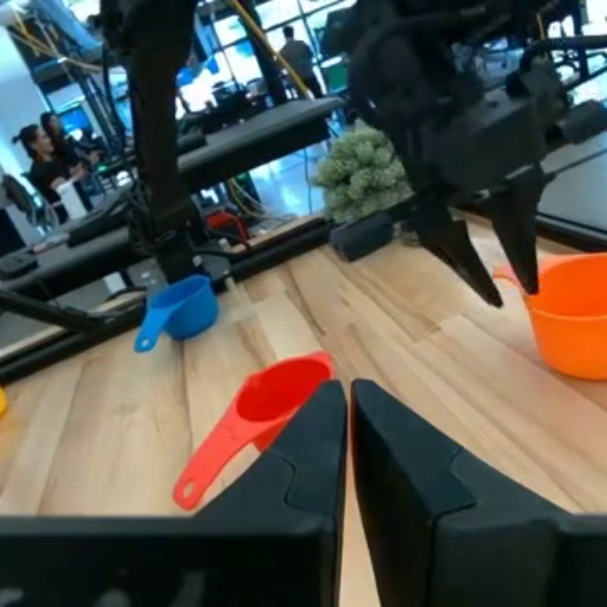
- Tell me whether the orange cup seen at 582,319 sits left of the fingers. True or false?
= False.
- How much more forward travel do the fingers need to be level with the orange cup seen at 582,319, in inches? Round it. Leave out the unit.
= 8
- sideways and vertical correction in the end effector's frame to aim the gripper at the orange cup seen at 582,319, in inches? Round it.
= 6 to the right, 3 down
